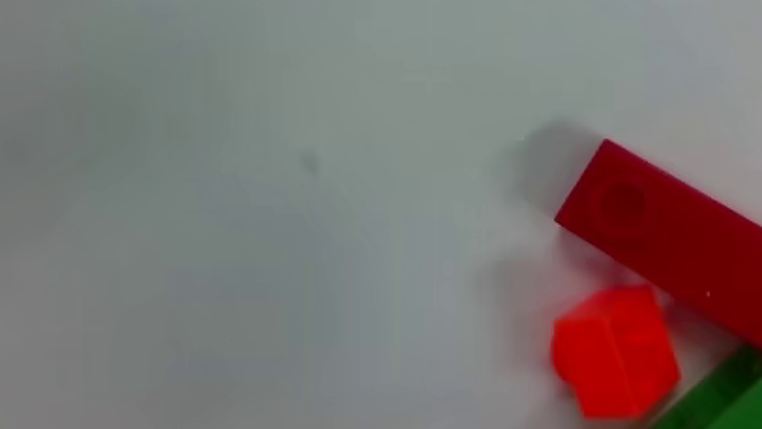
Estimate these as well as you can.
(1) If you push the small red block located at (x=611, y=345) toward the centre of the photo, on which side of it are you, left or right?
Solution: right
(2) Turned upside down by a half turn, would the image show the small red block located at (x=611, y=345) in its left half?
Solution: yes
